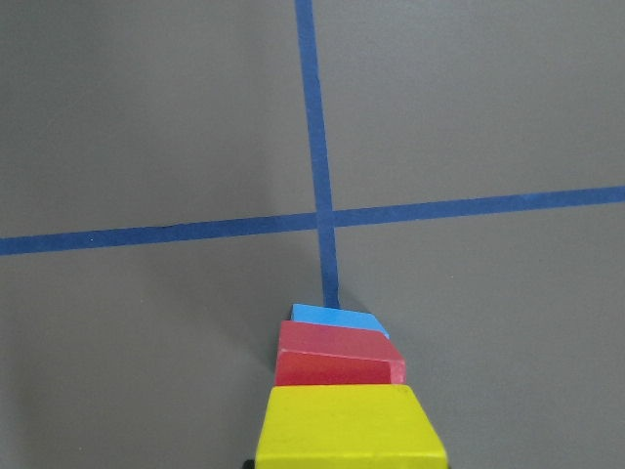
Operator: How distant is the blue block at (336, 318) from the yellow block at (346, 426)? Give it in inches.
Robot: That's roughly 4 inches.
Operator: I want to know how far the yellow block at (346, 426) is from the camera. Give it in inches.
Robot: Approximately 6 inches.
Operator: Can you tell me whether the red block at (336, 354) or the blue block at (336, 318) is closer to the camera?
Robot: That's the red block.
